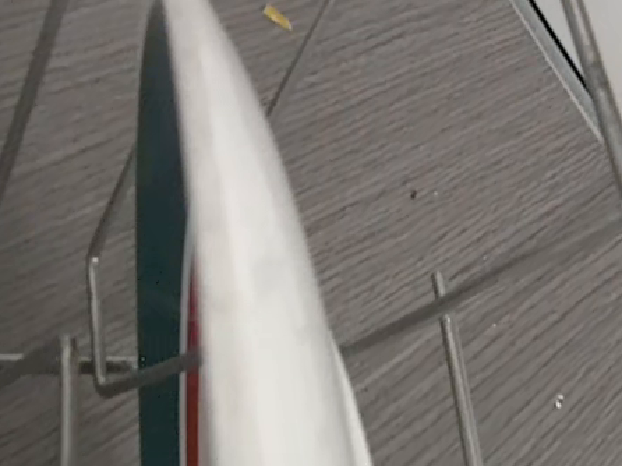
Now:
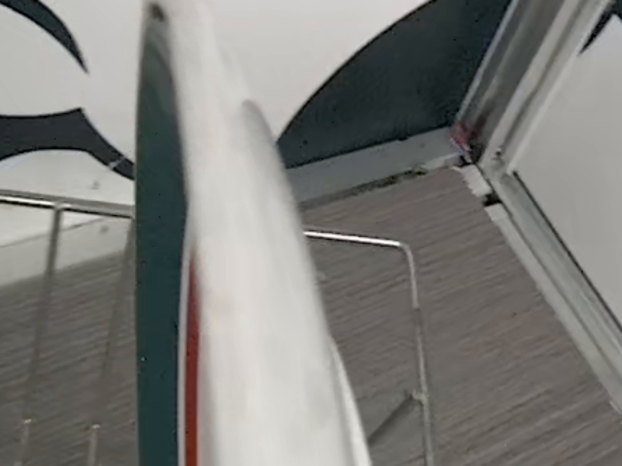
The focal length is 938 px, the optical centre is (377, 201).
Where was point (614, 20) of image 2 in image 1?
out of view
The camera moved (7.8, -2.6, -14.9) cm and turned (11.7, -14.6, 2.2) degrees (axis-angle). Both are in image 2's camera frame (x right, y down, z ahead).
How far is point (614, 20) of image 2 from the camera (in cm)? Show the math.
In image 1: out of view, so can't triangulate
Depth by eye ≈ 51.5 cm
